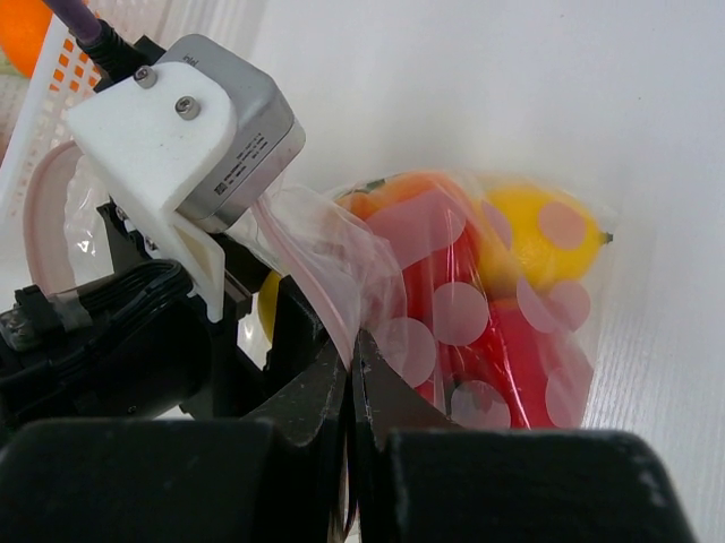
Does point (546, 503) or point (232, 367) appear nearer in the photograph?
point (546, 503)

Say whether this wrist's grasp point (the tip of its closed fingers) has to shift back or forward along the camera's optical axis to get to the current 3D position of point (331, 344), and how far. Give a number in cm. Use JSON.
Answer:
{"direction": "back", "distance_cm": 2.1}

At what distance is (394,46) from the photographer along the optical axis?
318 mm

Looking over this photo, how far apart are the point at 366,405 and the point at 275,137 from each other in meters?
0.079

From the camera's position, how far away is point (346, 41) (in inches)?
12.98

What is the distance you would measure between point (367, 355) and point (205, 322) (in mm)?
62

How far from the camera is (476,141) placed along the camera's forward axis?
0.294 meters

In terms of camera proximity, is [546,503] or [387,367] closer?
[546,503]

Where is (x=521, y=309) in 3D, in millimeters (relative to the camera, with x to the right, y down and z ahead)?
(72, 15, 200)

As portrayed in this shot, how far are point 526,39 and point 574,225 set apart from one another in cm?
14.3

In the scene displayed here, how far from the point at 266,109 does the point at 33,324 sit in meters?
0.095

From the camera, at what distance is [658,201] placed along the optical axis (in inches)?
10.24

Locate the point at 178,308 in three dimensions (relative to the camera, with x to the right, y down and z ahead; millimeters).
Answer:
(-63, 11, 151)

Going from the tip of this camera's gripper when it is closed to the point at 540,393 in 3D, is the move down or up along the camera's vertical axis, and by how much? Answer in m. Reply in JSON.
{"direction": "down", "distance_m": 0.031}

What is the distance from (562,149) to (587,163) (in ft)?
0.057

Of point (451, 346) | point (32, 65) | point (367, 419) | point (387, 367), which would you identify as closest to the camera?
point (367, 419)

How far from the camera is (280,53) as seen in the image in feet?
1.128

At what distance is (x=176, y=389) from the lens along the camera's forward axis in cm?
15.7

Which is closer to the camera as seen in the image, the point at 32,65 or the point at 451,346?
the point at 451,346

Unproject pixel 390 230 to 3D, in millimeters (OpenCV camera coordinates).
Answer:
(12, -20, 198)

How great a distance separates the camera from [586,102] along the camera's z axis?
10.94 inches

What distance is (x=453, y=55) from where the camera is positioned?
0.305 metres

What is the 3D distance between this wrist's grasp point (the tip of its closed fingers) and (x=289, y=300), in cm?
2.4

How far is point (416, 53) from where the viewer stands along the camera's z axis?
1.027ft

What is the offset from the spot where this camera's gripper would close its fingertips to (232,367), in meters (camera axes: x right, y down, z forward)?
(-0.043, 0.013, 0.010)

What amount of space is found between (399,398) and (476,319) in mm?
113

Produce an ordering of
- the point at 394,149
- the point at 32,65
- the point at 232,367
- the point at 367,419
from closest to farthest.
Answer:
the point at 367,419
the point at 232,367
the point at 394,149
the point at 32,65
